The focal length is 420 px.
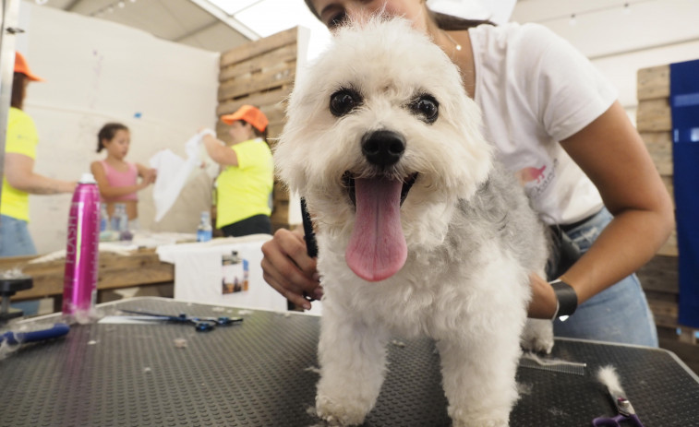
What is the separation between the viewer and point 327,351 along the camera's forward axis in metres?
0.74

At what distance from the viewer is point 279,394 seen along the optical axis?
747mm

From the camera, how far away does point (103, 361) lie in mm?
870

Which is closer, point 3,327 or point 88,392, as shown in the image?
point 88,392

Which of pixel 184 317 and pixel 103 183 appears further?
pixel 103 183

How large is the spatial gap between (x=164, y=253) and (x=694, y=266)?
9.88 feet

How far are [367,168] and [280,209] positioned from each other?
319 centimetres

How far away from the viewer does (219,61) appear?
14.2 feet

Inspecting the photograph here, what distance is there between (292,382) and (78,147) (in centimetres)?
337

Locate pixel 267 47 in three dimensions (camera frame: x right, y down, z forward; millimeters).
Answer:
(-718, -1453, 3691)

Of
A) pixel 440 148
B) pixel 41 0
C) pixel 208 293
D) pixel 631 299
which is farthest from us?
pixel 41 0

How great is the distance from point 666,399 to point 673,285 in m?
2.22

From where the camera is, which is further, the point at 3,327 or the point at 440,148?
the point at 3,327

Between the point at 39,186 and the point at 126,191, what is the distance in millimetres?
983

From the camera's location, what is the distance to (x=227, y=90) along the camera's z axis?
4234 millimetres

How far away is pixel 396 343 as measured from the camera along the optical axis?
1.04 metres

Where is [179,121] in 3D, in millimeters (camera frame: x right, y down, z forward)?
(-1633, -887, 4059)

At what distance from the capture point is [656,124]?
2525 mm

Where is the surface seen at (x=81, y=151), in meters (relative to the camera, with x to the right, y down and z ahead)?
(-2.13, -0.49, 3.36)

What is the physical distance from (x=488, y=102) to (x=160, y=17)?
381 centimetres

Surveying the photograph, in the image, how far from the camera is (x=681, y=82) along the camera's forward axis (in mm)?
2430

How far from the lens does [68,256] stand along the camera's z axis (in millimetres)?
1138

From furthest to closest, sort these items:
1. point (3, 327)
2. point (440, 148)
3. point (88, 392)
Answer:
point (3, 327)
point (88, 392)
point (440, 148)
